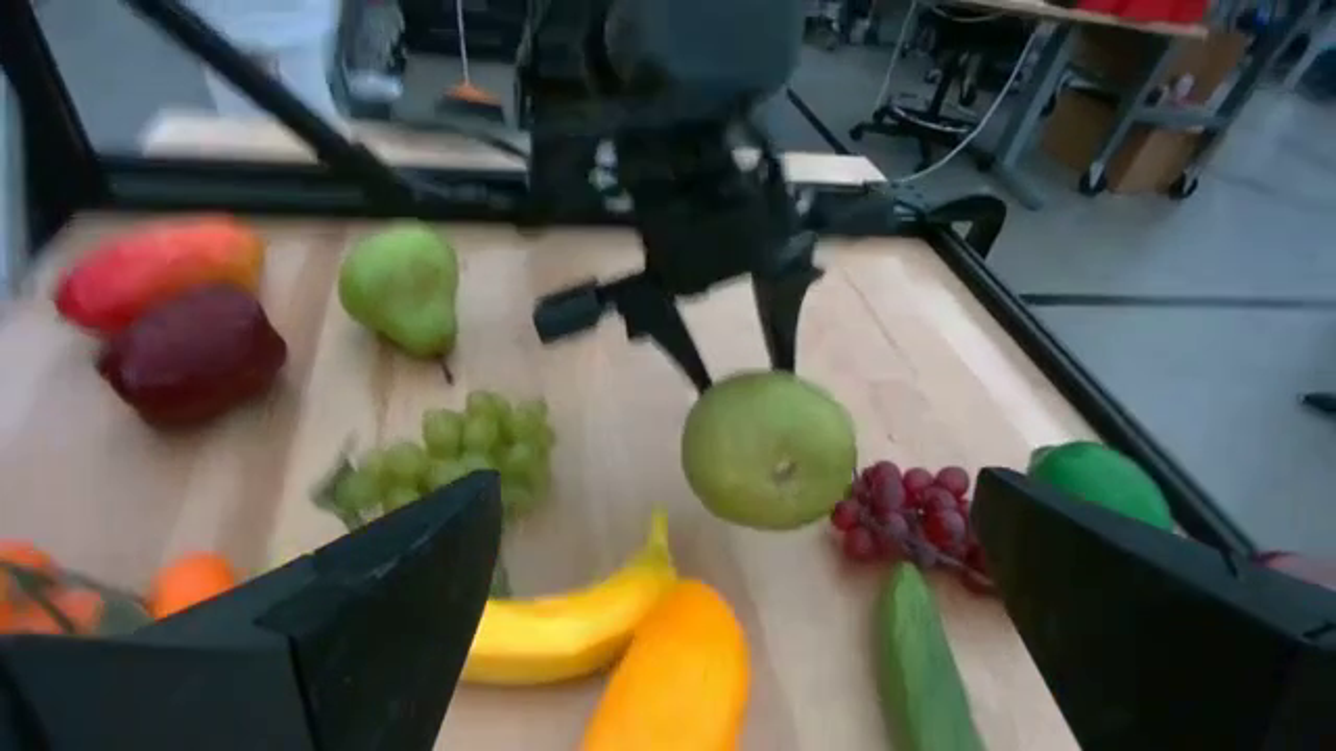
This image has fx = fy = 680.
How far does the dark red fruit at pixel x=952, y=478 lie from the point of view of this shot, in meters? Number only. 0.371
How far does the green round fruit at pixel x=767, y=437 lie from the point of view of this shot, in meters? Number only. 0.285
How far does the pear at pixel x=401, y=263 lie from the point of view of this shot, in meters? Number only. 0.412
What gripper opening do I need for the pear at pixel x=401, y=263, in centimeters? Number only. 7.0
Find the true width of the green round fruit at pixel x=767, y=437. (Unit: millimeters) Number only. 76
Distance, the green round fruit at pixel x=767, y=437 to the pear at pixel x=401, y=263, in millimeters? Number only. 260
